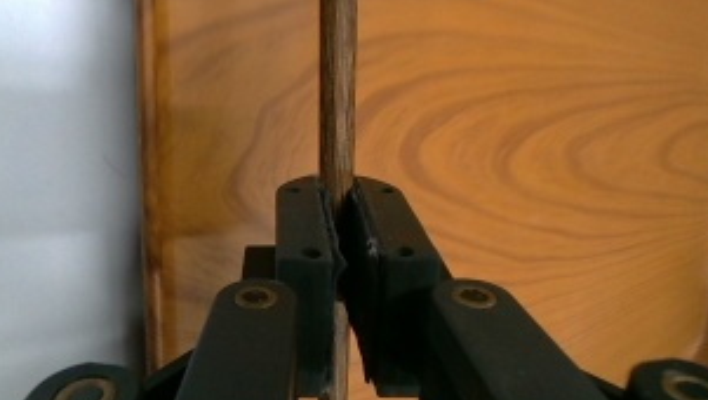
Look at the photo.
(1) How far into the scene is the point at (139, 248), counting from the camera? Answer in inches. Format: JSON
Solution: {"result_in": 4.3}
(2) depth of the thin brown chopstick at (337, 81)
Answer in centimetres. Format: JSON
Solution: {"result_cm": 9.3}
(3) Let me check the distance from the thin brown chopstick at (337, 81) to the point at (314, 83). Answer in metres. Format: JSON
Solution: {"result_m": 0.039}
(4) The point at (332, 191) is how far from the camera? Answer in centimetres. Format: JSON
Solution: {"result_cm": 9.5}
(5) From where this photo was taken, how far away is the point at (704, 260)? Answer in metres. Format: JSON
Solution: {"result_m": 0.352}
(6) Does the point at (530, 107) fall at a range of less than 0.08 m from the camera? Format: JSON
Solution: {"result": false}
